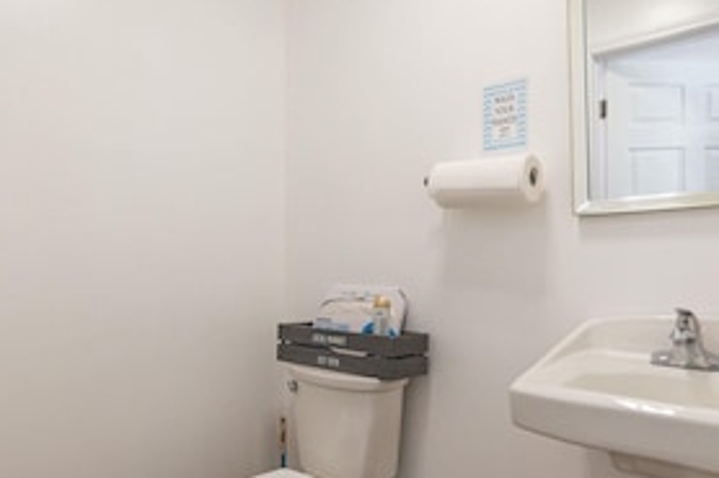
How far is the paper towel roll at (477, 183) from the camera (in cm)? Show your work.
Edge pixels: (424, 185), (544, 177)
True size ≈ 30.4 cm
Apparent size = √((544 - 424)² + (185 - 177)²) = 120 px
Focal length ≈ 540 px
Depth = focal length × true size / apparent size = 540 × 30.4 / 120 = 136.8 cm
